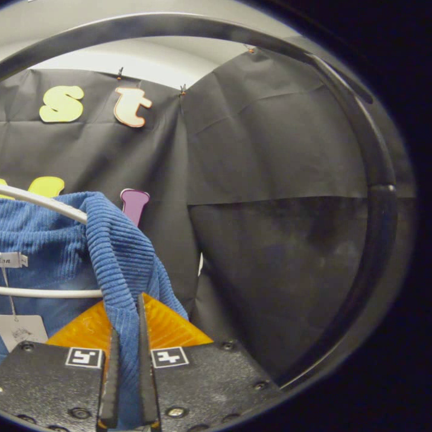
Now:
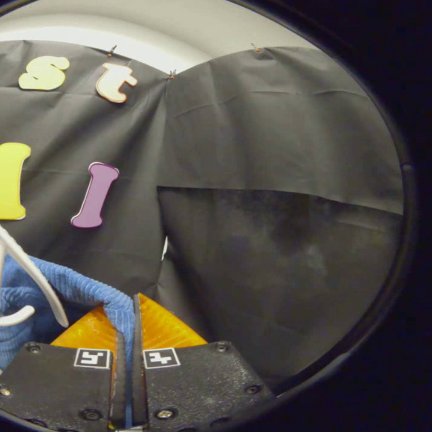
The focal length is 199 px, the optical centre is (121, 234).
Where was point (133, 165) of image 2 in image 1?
[162, 187]
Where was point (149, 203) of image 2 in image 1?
[182, 222]
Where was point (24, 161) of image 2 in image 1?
[59, 191]
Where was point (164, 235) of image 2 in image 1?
[199, 251]
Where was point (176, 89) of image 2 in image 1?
[191, 106]
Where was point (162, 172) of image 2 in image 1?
[190, 191]
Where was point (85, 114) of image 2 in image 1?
[110, 143]
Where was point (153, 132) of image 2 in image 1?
[176, 153]
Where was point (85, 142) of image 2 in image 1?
[115, 169]
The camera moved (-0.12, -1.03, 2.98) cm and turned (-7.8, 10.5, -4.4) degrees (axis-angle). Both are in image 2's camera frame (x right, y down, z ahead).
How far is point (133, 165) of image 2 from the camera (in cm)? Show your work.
In image 1: (162, 187)
Lens distortion: too large to triangulate
Depth by eye ≈ 74.3 cm
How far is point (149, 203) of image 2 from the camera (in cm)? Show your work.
In image 1: (182, 222)
Lens distortion: too large to triangulate
Depth by eye ≈ 80.5 cm
